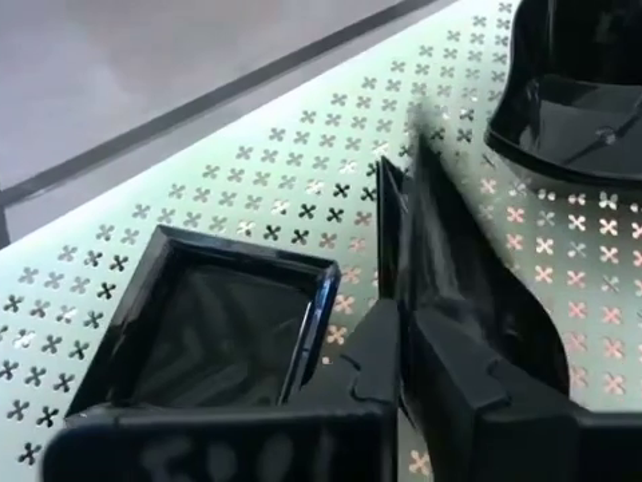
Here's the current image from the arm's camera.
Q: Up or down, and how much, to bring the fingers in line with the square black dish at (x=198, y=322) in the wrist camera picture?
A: Down 19 mm.
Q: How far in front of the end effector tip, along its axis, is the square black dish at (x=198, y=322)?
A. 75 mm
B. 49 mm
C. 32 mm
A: C
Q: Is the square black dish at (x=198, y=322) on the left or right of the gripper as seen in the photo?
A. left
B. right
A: A
